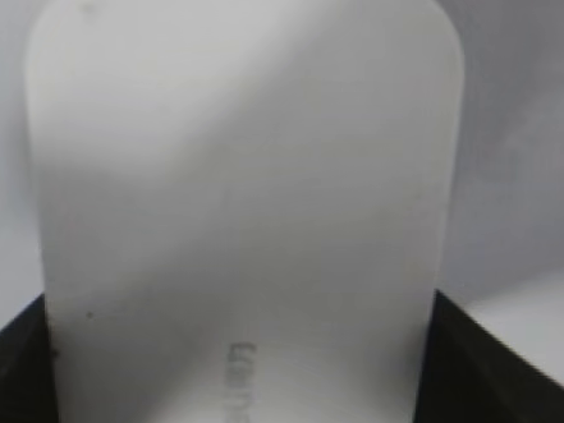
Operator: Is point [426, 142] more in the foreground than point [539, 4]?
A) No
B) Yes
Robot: B)
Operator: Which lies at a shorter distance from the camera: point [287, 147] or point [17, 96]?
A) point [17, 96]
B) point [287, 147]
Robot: B)
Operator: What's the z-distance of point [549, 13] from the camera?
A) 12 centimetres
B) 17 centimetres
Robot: A)
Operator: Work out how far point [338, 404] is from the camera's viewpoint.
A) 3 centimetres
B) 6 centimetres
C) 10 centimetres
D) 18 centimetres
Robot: C)
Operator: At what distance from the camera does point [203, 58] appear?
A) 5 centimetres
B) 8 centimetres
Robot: B)
